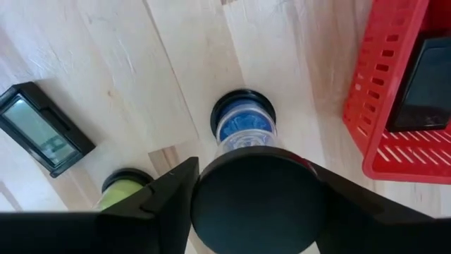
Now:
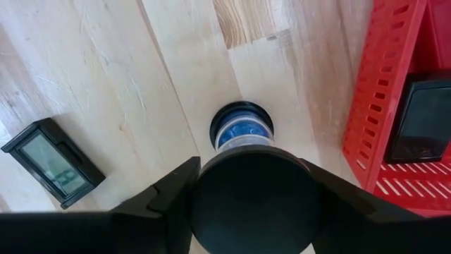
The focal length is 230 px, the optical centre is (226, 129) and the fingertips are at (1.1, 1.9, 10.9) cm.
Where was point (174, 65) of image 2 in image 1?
[164, 27]
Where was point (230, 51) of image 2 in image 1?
[225, 7]
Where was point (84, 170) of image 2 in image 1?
[72, 138]
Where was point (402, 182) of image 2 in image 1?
[404, 149]
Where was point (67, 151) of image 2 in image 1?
[53, 117]
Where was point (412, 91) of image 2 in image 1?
[424, 49]
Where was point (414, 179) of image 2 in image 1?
[417, 147]
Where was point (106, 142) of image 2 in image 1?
[94, 108]
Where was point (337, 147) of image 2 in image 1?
[338, 116]
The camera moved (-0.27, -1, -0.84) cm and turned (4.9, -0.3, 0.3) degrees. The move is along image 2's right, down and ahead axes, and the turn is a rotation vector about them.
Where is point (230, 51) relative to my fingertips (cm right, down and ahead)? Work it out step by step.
Same point in image 1: (225, 7)
Lens distortion: small
With the camera's turn undone = (225, 7) rotated by (-4.9, 0.3, -0.3) degrees = (226, 31)
Disparity in y = 31 − 51 = -20 px
Pixels from centre = 31 − 129 = -98 px
Depth = (focal length × move down − pixels from centre × move ahead) ÷ disparity = (230 × (-1) − (-98) × (-0.84)) ÷ (-20) = (-230 − 82.32) ÷ (-20) = -312.32 ÷ (-20) = 15.6 cm
Right of the camera = (x − centre x) × depth ÷ focal length = (230 − 226) × 15.6 ÷ 230 = 0.3 cm
Down from the camera = (y − centre y) × depth ÷ focal length = (51 − 129) × 15.6 ÷ 230 = -5.3 cm
Offset = (right, down, depth) − fingertips = (0.3, -5.3, 15.6) − (1.1, 1.9, 10.9) = (-0.8, -7.2, 4.7) cm
Between the fingers? no
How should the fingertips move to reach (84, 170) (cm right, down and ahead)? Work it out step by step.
Same point in image 1: (72, 138)
Lens distortion: small
With the camera's turn undone = (72, 138) rotated by (-4.9, 0.3, -0.3) degrees = (73, 159)
Disparity in x = 73 − 84 = -11 px
Pixels from centre = 73 − 226 = -153 px
Depth = (focal length × move right − pixels from centre × move ahead) ÷ disparity = (230 × (-0.27) − (-153) × (-0.84)) ÷ (-11) = (-62.1 − 128.52) ÷ (-11) = -190.62 ÷ (-11) = 17.3 cm
Right of the camera = (x − centre x) × depth ÷ focal length = (84 − 226) × 17.3 ÷ 230 = -10.7 cm
Down from the camera = (y − centre y) × depth ÷ focal length = (170 − 129) × 17.3 ÷ 230 = 3.1 cm
Offset = (right, down, depth) − fingertips = (-10.7, 3.1, 17.3) − (1.1, 1.9, 10.9) = (-11.8, 1.2, 6.4) cm
Between the fingers? no
